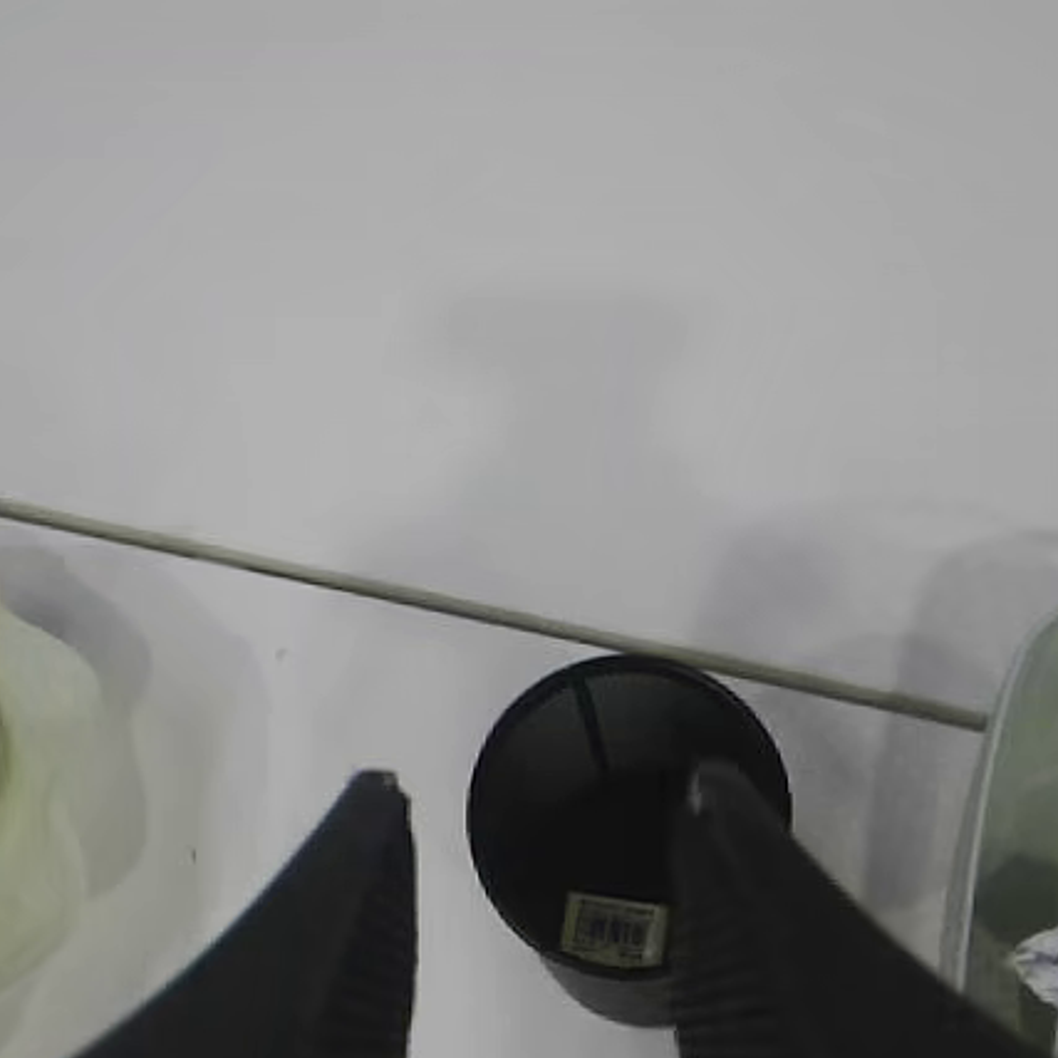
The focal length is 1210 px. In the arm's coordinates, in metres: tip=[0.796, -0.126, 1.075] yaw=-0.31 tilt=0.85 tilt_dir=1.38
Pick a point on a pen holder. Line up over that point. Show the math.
Pen holder: at (603, 853)
Where the gripper would land: (634, 970)
Gap right in the image: about -0.013 m
Gap up in the image: about 0.044 m
Image right, in the arm's axes = (cos(yaw), sin(yaw)) = (cos(-0.31), sin(-0.31)) = (0.952, -0.305)
Image up, in the arm's axes = (-sin(yaw), cos(yaw)) = (0.305, 0.952)
Move = gap right * image right + gap up * image up = -0.013 * (0.952, -0.305) + 0.044 * (0.305, 0.952) = (0.001, 0.046) m
Target = tip + move = (0.796, -0.126) + (0.001, 0.046) = (0.797, -0.080) m
Distance to move = sqrt(0.001^2 + 0.046^2) = 0.046 m
Lined up before moving (within 0.02 m)? 0.046 >= 0.02, so no
